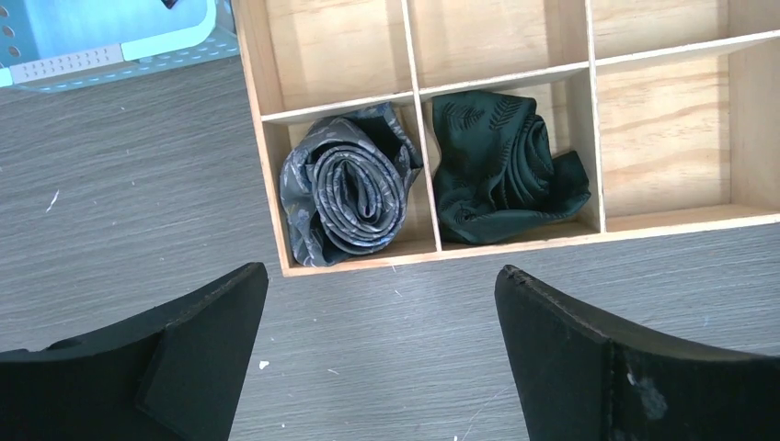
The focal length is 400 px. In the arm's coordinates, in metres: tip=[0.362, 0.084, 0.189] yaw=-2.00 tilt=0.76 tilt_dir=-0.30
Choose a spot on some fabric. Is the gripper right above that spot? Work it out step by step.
Fabric: at (508, 188)
Spot straight below the gripper: (402, 230)
Offset right in the image ≈ 0.069 m
Offset up in the image ≈ 0.028 m
Image right, in the arm's axes = (cos(yaw), sin(yaw)) = (cos(-2.00), sin(-2.00)) = (-0.416, -0.909)
Image up, in the arm's axes = (-sin(yaw), cos(yaw)) = (0.909, -0.416)
Move = offset right · image right + offset up · image up = 0.069 · (-0.416, -0.909) + 0.028 · (0.909, -0.416) = (-0.003, -0.074) m
Target = tip + move = (0.362, 0.084) + (-0.003, -0.074) = (0.359, 0.010) m
Distance to move = √((-0.003)² + (-0.074)²) = 0.074 m
Lined up (within 0.02 m)? 0.074 ≥ 0.02, so no
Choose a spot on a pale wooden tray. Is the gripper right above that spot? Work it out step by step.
Pale wooden tray: at (648, 73)
Spot straight below the gripper: (402, 230)
Offset right in the image ≈ 0.174 m
Offset up in the image ≈ 0.108 m
Image right, in the arm's axes = (cos(yaw), sin(yaw)) = (cos(-2.00), sin(-2.00)) = (-0.416, -0.909)
Image up, in the arm's axes = (-sin(yaw), cos(yaw)) = (0.909, -0.416)
Move = offset right · image right + offset up · image up = 0.174 · (-0.416, -0.909) + 0.108 · (0.909, -0.416) = (0.026, -0.203) m
Target = tip + move = (0.362, 0.084) + (0.026, -0.203) = (0.388, -0.119) m
Distance to move = √(0.026² + (-0.203)²) = 0.205 m
Lined up (within 0.02 m)? 0.205 ≥ 0.02, so no
